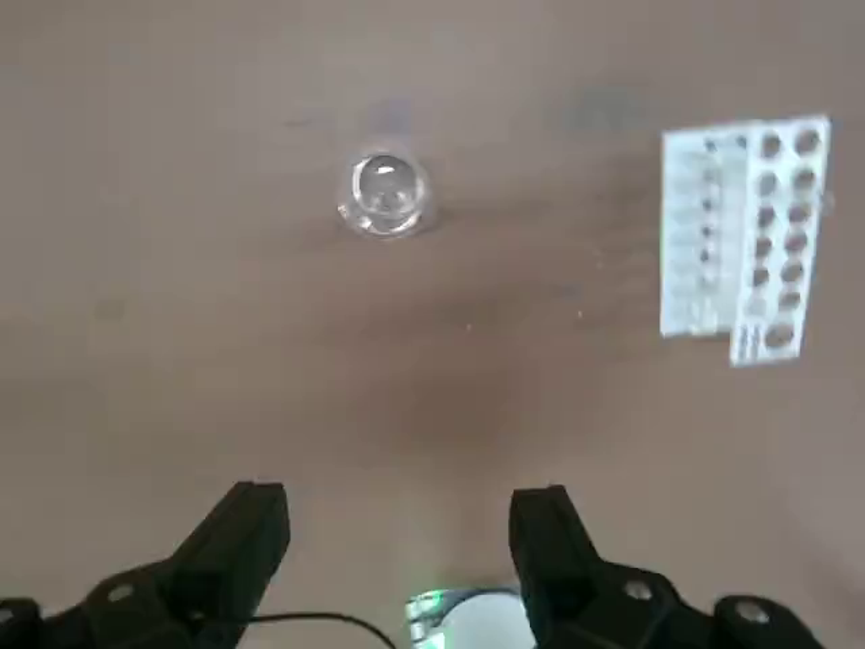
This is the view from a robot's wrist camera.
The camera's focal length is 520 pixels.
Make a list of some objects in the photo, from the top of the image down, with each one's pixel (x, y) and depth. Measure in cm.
- clear glass cup: [384, 192], 53.5 cm
- white round device: [495, 621], 69.3 cm

